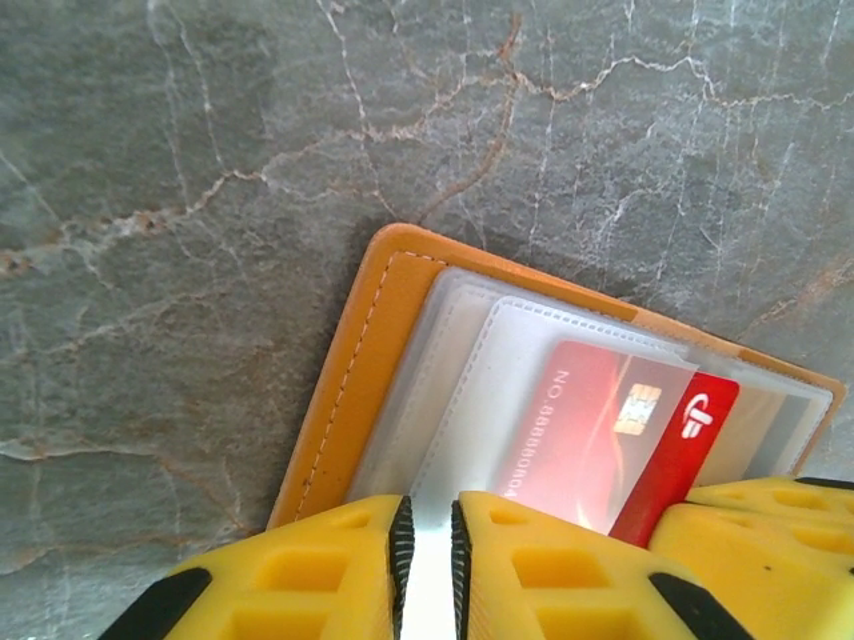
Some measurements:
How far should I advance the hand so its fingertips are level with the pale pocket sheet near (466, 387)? 5mm
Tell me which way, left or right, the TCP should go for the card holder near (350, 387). Left
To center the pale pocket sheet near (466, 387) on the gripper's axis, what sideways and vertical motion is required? 6mm to the right and 24mm up
